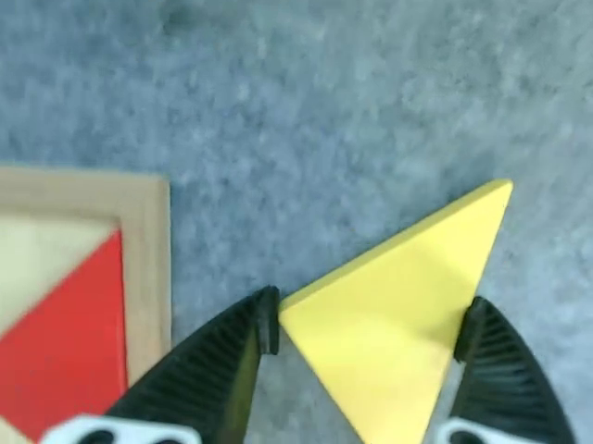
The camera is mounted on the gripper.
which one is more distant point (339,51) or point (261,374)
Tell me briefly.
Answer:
Probably point (261,374).
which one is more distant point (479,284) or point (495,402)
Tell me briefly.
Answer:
Probably point (479,284).
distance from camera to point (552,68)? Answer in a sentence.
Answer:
The camera is 10.0 centimetres from point (552,68).
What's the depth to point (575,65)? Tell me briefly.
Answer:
9.9 centimetres or so.
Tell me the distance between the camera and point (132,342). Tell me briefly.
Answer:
About 11.3 centimetres from the camera.
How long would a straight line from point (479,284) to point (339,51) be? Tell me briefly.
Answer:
roughly 7.1 centimetres
